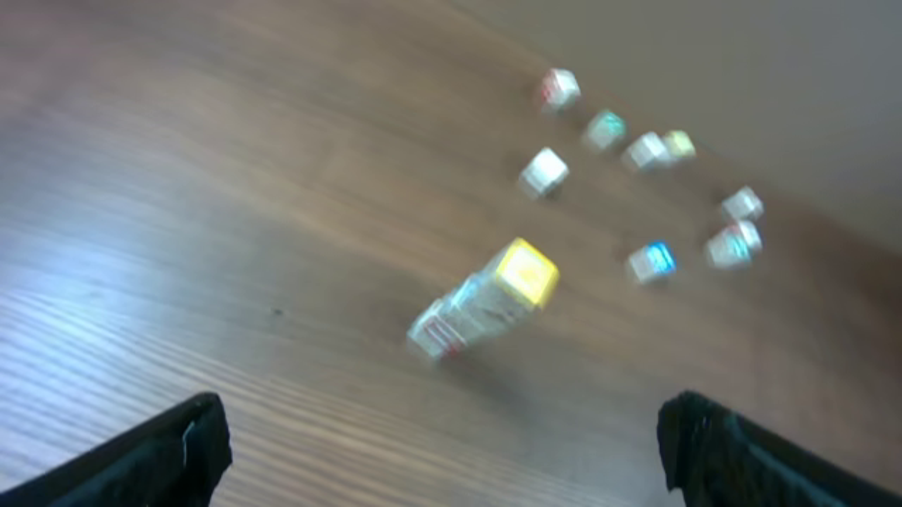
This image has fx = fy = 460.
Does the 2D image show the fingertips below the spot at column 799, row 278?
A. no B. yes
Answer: B
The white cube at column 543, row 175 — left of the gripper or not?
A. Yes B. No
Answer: B
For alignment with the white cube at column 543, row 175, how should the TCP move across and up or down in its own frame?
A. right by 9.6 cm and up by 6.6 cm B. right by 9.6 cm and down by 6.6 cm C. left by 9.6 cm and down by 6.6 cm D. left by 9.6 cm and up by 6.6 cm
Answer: B
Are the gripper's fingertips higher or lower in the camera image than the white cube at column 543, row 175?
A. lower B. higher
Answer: A
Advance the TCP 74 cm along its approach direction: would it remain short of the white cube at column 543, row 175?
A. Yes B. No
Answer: B
